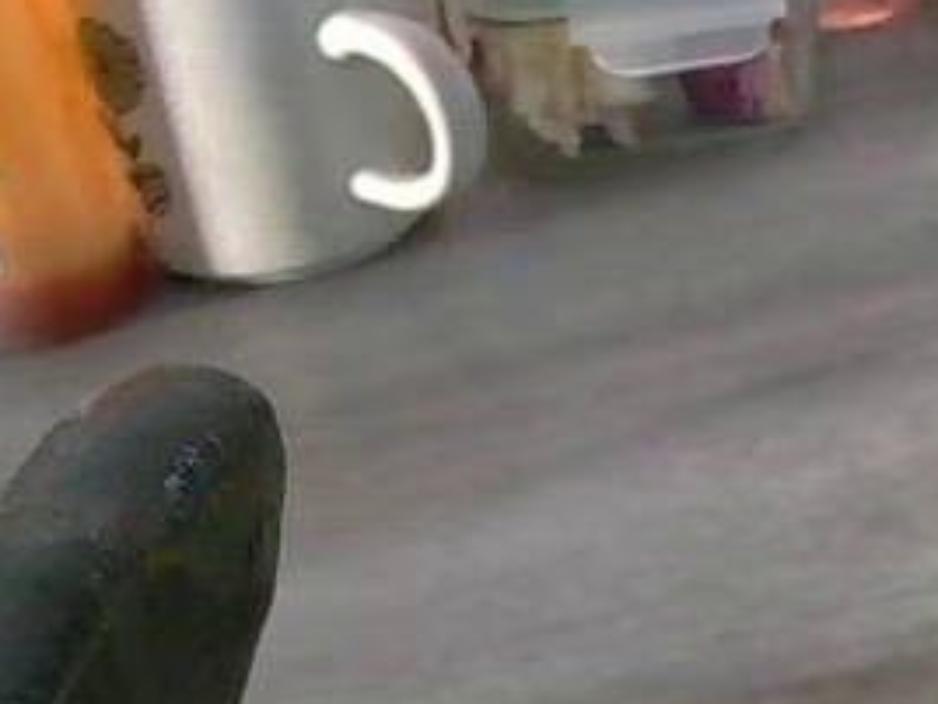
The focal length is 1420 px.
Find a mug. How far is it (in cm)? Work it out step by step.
Position in the image: (285, 103)
Endpoints: (115, 132), (426, 25)
Apparent span = √((426 − 115)² + (132 − 25)²) = 329 px
True span ≈ 8.1 cm
Depth = focal length × true span / apparent span = 1420 × 8.1 / 329 = 35.0 cm
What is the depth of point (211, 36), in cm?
33.0
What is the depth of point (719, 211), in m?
0.376
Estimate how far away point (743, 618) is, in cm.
23.4
